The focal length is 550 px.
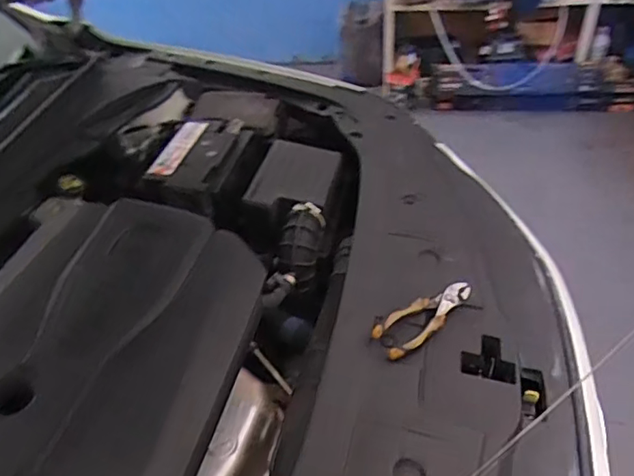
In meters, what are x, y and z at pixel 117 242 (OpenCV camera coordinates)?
(-0.314, 0.007, 0.863)

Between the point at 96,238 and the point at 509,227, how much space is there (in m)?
0.75

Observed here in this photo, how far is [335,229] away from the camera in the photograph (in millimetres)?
1191

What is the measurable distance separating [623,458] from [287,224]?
110.1cm

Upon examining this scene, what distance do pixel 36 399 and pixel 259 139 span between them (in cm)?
73.6

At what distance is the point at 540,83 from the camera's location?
2.62 metres

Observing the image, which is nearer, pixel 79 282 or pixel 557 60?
pixel 79 282

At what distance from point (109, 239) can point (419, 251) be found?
0.52 m

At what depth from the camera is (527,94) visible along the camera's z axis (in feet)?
8.67

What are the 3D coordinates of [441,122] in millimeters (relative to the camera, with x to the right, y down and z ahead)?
(643, -592, 2810)

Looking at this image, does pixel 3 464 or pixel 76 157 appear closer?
pixel 3 464

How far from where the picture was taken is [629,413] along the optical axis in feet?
4.92

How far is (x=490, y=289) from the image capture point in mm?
913

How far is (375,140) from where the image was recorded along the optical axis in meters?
1.25

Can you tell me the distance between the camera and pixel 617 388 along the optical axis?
153.8cm

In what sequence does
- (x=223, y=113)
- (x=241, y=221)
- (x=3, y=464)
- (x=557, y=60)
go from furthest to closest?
1. (x=557, y=60)
2. (x=223, y=113)
3. (x=241, y=221)
4. (x=3, y=464)

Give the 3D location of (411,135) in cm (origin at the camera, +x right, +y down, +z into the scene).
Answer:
(21.9, -23.7, 126.0)

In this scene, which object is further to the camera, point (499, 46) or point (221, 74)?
point (499, 46)

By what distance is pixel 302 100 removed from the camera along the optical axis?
1373 mm

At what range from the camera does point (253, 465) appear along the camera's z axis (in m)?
0.86

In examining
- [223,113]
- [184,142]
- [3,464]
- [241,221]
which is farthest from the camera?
[223,113]

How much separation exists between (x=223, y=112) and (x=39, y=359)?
0.80 meters

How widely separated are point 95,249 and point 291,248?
32.9 centimetres
